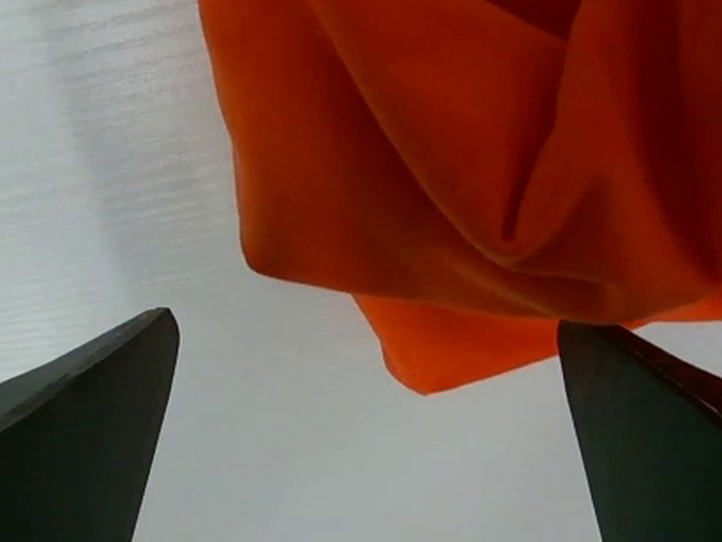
Input: Distance of the orange t-shirt located at (594, 67) from the gripper fingertips? (Unit: metres)
Output: Around 0.071 meters.
